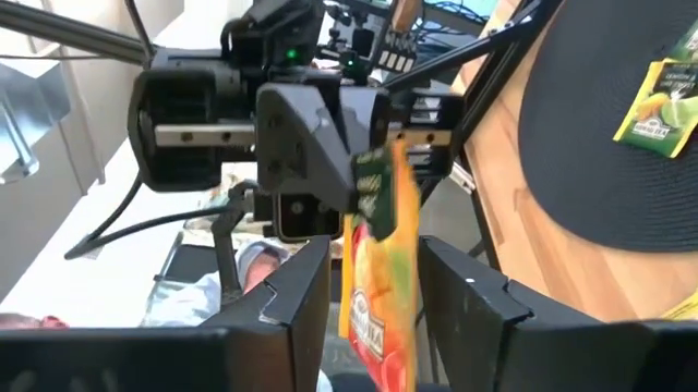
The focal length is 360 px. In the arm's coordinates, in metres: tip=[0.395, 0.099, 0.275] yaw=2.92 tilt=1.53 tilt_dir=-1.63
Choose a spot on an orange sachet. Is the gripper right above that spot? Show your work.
Orange sachet: at (381, 271)
Where the gripper would land: (382, 255)
Offset right in the image: about -0.005 m
Offset up in the image: about -0.002 m
Image right, in the arm's axes = (cos(yaw), sin(yaw)) = (cos(2.92), sin(2.92)) = (-0.976, 0.220)
Image up, in the arm's axes = (-sin(yaw), cos(yaw)) = (-0.220, -0.976)
Move = offset right * image right + offset up * image up = -0.005 * (-0.976, 0.220) + (-0.002) * (-0.220, -0.976) = (0.005, 0.001) m
New position = tip + move = (0.395, 0.099) + (0.005, 0.001) = (0.400, 0.100) m
Distance to move = sqrt(0.005^2 + 0.001^2) = 0.005 m
Lined up (within 0.02 m)? 0.005 < 0.02, so yes
